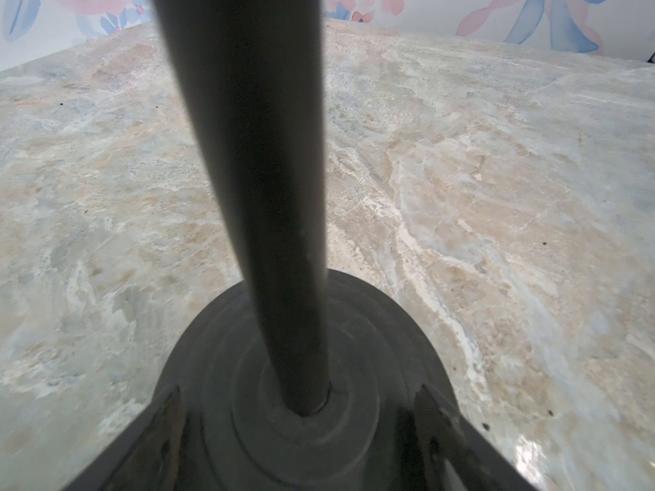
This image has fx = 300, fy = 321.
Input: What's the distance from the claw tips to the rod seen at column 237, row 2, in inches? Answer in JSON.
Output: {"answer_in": 4}
